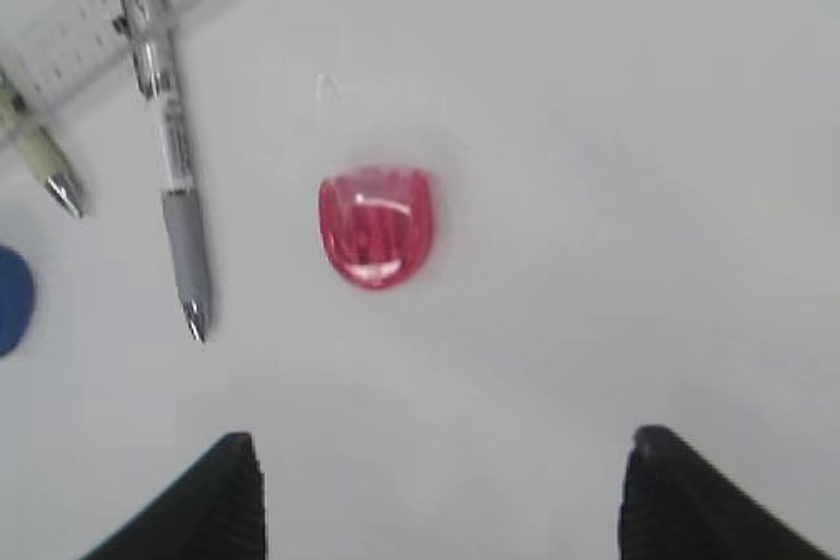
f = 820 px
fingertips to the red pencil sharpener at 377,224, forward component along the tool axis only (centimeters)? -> 15.8 centimeters
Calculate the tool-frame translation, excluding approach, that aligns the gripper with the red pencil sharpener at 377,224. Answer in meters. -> Left 0.017 meters, then down 0.022 meters
